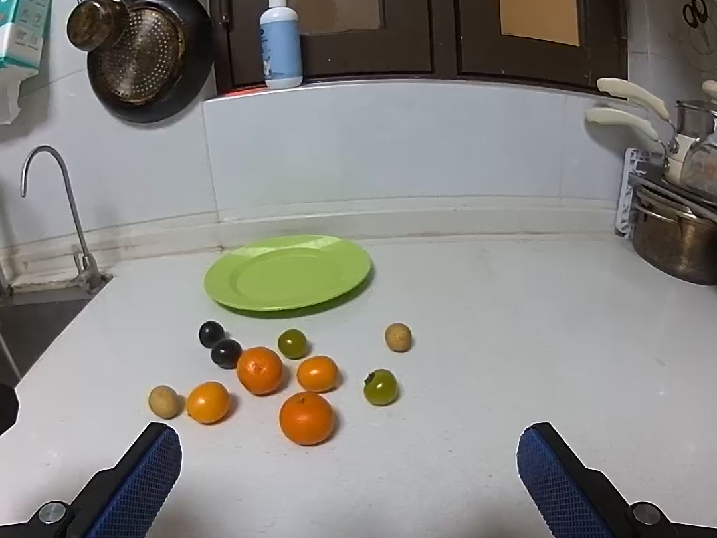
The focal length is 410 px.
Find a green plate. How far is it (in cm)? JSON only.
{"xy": [282, 273], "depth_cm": 54.4}
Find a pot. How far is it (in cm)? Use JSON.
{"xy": [681, 243], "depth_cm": 46.0}
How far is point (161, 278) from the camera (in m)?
0.572
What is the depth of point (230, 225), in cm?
63.6
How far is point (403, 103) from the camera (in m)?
0.555
